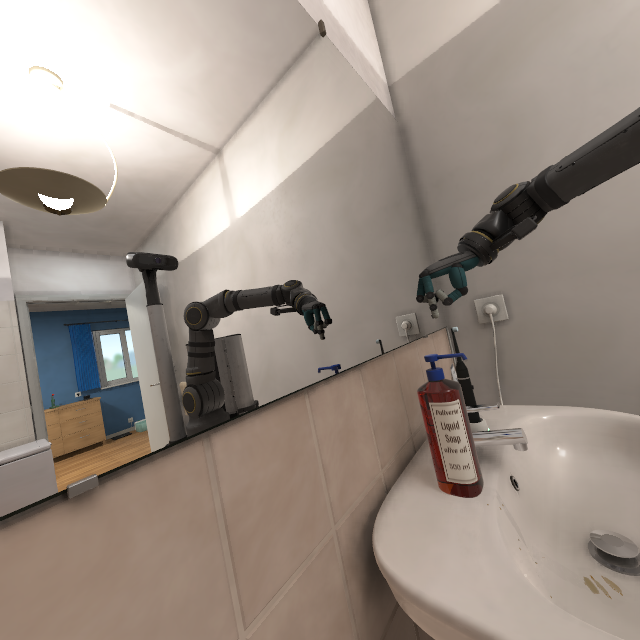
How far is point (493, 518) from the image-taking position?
37.7 centimetres

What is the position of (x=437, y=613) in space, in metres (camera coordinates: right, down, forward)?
(0.125, 0.312, 0.279)

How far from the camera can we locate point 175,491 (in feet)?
0.77

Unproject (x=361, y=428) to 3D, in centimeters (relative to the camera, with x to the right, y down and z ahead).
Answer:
(7.3, 19.1, 46.2)

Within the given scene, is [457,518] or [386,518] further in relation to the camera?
[386,518]

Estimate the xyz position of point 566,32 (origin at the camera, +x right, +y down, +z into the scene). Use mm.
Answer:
(664, -775, 707)

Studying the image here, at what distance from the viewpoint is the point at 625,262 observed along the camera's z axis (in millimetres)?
679

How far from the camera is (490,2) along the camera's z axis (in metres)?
0.80

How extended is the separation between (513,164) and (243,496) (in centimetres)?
108.1

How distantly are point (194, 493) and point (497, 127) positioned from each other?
1167mm

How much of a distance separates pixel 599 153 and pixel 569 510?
61.5cm

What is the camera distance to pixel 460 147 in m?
0.89

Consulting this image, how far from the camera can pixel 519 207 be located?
408 millimetres

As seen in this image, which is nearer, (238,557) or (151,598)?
(151,598)

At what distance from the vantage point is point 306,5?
0.63m

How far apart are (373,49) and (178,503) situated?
1416 millimetres

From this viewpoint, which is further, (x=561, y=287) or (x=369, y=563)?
(x=561, y=287)

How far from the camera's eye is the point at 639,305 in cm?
67.1

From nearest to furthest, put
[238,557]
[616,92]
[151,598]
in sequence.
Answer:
[151,598]
[238,557]
[616,92]

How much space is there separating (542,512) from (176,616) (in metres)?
0.61

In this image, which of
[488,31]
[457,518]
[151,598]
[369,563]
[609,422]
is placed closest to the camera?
[151,598]

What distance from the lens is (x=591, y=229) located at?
0.71 m

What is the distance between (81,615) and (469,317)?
1028mm
